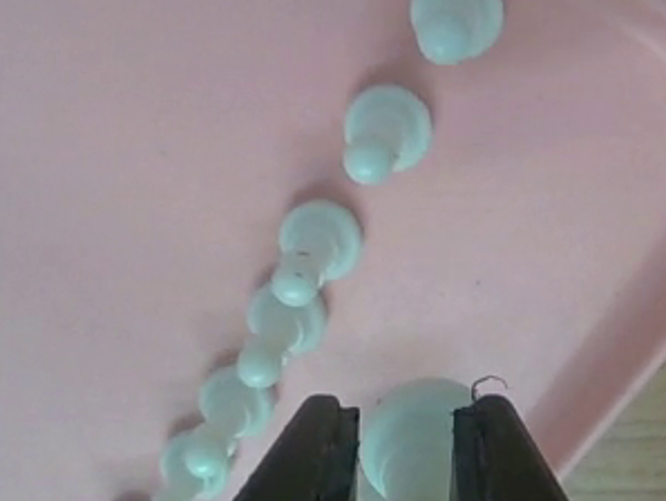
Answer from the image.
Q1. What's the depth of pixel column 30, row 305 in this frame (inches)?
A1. It's 8 in away.

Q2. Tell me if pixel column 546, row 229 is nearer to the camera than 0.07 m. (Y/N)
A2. N

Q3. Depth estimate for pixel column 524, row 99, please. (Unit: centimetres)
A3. About 15 cm from the camera.

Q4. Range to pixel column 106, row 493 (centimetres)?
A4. Its depth is about 21 cm.

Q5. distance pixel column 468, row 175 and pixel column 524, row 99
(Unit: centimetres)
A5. Approximately 2 cm.

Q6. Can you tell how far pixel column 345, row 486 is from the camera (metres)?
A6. It's about 0.08 m away.

